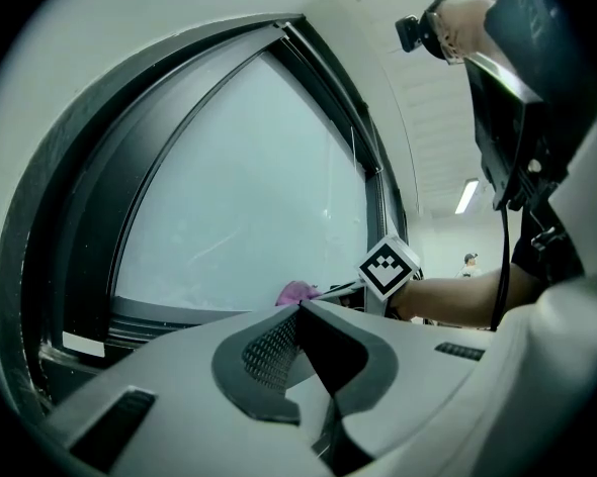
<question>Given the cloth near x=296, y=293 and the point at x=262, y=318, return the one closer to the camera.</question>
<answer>It looks like the point at x=262, y=318 is nearer.</answer>
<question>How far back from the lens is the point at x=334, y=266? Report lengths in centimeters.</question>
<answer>Maybe 45.4 cm.</answer>
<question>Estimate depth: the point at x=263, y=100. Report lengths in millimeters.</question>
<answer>It's 281 mm away.</answer>
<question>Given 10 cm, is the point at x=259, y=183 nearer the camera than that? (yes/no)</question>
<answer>no</answer>
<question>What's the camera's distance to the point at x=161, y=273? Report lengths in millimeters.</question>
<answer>That's 146 mm.</answer>
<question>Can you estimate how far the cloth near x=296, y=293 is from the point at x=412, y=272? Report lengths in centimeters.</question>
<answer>Just about 19.7 cm.</answer>
